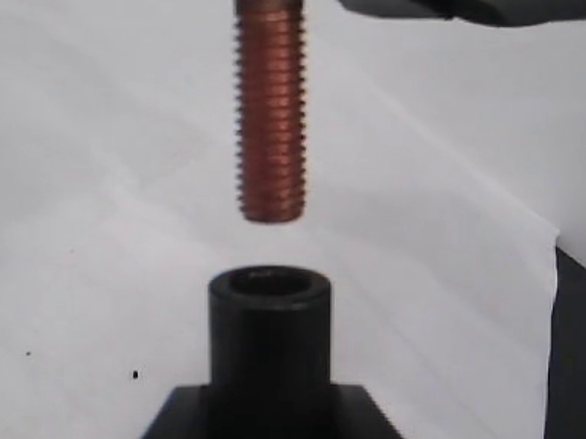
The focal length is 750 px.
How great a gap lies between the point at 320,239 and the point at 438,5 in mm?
354

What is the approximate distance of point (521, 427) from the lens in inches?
18.57

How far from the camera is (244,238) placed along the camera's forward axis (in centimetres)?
44.7

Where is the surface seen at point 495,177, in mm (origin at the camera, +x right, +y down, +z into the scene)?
(189, -39, 713)

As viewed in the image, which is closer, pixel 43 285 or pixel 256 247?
pixel 43 285

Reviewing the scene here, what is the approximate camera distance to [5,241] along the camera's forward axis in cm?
34.3

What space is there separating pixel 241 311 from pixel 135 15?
0.498 metres

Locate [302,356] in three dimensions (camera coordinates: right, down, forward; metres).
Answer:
(0.001, 0.019, 0.104)

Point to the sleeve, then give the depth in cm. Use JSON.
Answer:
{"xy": [271, 389], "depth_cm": 10.3}

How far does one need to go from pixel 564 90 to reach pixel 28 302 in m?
0.504

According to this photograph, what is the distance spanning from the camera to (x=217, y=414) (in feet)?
0.353

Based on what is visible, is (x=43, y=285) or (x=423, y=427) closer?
(x=43, y=285)

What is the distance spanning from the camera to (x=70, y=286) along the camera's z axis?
13.65 inches

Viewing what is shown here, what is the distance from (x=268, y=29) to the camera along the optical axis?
0.103 metres

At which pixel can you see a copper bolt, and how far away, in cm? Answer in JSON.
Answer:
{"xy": [271, 117], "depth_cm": 10.1}

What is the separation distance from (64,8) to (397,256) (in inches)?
11.31

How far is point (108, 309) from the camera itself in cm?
35.0

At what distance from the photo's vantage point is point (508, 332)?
0.544 m

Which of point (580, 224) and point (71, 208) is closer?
point (71, 208)
